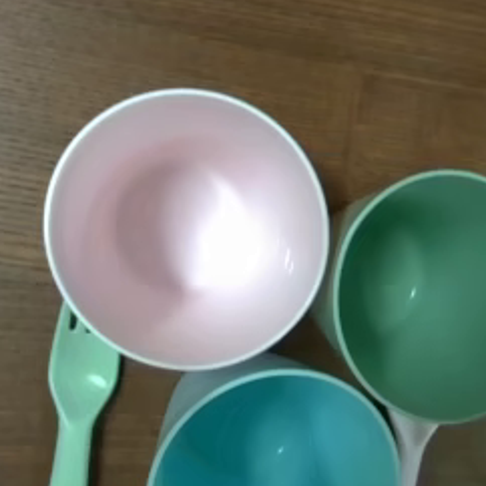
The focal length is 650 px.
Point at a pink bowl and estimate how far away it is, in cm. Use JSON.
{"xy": [185, 209], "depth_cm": 25.4}
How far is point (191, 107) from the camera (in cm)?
18.1
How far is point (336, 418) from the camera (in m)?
0.230
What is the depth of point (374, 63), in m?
0.271
